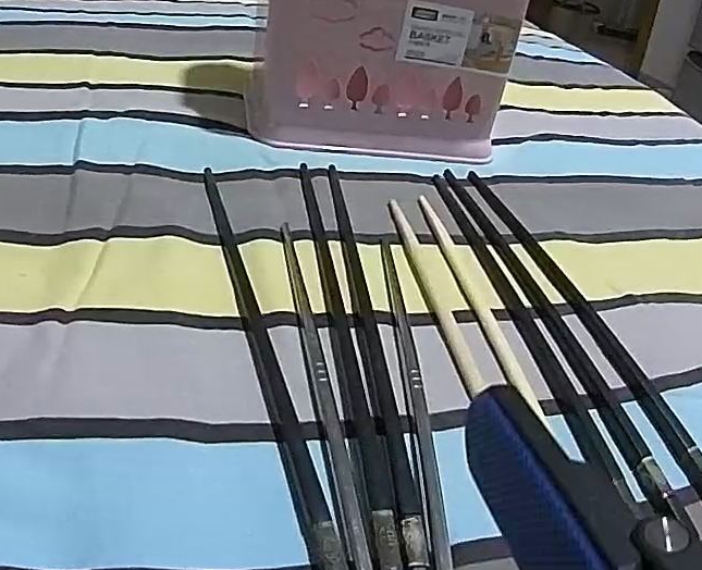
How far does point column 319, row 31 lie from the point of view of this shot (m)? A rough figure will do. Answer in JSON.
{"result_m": 0.32}

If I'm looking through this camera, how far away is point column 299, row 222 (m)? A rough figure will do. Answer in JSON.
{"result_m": 0.30}

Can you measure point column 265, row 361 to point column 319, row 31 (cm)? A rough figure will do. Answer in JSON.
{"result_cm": 18}

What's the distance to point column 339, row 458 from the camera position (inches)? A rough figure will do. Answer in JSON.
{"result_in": 8}

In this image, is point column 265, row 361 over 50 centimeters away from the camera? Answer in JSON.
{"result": false}

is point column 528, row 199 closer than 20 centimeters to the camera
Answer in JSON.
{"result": false}

